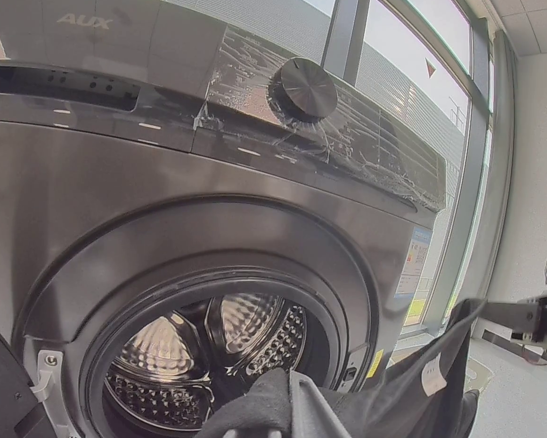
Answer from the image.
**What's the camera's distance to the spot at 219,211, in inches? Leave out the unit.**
7.9

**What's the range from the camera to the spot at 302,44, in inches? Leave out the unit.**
36.0

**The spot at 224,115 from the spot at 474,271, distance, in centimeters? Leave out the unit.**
221.3

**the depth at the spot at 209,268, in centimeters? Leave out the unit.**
20.8

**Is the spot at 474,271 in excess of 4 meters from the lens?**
nope

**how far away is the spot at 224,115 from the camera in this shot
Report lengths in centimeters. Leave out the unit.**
17.8

